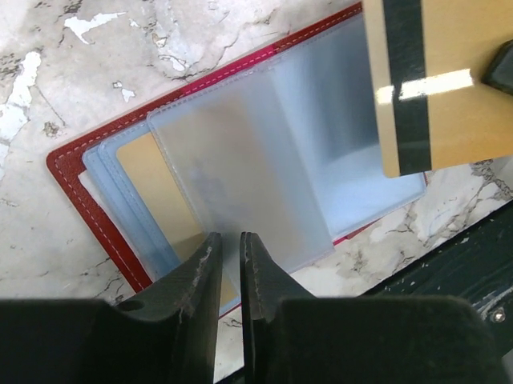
The gap between the jaw tips and the gold credit card @ (450, 123) is about 9.8 centimeters.
